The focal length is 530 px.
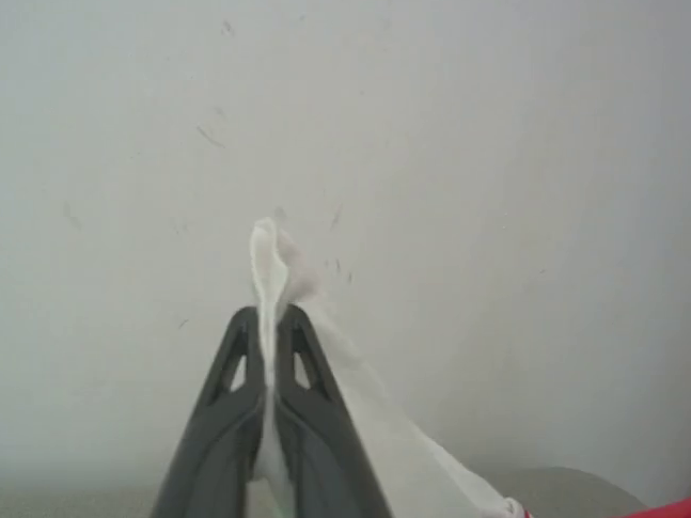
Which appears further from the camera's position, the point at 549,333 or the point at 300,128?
the point at 549,333

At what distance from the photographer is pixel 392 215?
584mm

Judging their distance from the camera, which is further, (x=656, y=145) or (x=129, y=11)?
(x=656, y=145)

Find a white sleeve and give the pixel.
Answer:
(275, 265)

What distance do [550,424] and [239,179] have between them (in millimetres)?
609

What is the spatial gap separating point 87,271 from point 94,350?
86 mm

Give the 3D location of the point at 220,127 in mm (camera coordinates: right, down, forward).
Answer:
(-116, -121, 476)

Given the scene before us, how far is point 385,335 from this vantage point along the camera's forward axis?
63.9 centimetres

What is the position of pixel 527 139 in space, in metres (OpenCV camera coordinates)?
(0.203, -0.135, 0.617)

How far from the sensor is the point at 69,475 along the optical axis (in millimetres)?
540

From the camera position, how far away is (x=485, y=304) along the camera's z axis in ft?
2.247

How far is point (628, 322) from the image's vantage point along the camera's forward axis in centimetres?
80.7

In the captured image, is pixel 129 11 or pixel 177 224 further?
pixel 177 224

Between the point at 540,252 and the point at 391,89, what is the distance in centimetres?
30.1

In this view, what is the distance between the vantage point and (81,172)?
1.444ft

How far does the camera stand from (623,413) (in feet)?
2.905

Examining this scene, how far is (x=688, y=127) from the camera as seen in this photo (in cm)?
71.2

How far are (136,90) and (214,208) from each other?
0.129 metres
